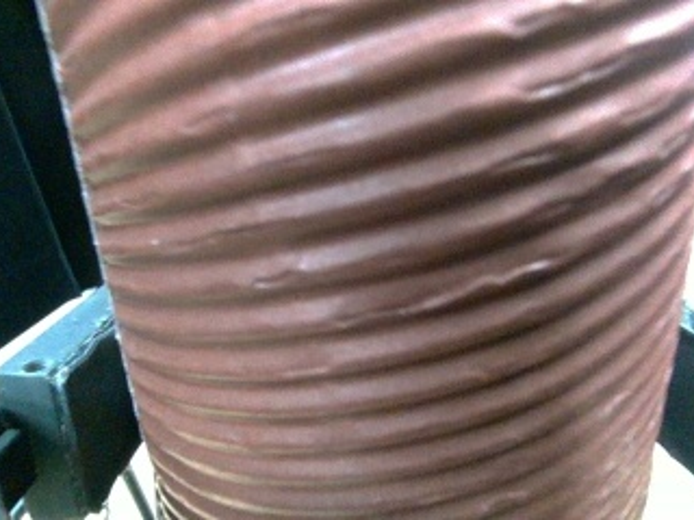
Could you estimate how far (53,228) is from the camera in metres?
1.162

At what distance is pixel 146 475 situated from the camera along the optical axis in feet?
0.751

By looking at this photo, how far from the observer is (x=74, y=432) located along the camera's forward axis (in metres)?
0.066

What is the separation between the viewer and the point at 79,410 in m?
0.066

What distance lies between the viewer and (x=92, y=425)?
68 millimetres

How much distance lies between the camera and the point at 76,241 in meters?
1.218

